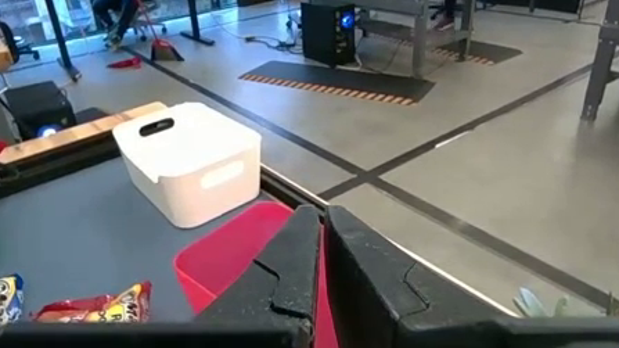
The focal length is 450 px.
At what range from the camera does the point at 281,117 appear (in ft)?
9.223

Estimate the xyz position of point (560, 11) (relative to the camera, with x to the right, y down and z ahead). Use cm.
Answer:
(264.8, -171.6, 480.7)

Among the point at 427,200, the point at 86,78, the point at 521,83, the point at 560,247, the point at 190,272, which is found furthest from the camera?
the point at 86,78

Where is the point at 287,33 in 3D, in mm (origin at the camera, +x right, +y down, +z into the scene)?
(-219, -1356, 4308)

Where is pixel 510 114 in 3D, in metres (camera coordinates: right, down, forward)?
(1.202, -0.360, 2.754)

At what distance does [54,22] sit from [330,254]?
4.293 m

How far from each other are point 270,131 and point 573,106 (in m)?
1.865

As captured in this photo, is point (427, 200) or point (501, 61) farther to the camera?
point (501, 61)

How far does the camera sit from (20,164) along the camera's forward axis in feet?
2.176

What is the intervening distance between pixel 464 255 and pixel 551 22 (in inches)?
147.40

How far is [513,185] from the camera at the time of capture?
6.908 ft

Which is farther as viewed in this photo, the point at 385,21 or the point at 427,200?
the point at 385,21

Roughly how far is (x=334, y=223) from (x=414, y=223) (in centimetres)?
183.4

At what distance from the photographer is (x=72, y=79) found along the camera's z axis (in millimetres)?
3543

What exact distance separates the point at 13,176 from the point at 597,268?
5.916ft

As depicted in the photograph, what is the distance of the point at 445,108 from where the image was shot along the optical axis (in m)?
2.834

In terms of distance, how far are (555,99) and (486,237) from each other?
158.9cm

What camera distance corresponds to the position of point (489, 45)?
390.9 cm

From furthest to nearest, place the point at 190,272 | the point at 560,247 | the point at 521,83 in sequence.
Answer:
1. the point at 521,83
2. the point at 560,247
3. the point at 190,272

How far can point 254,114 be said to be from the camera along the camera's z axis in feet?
9.328

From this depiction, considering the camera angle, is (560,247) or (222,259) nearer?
(222,259)

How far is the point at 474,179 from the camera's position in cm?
215.4

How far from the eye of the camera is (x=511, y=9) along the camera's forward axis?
5016mm
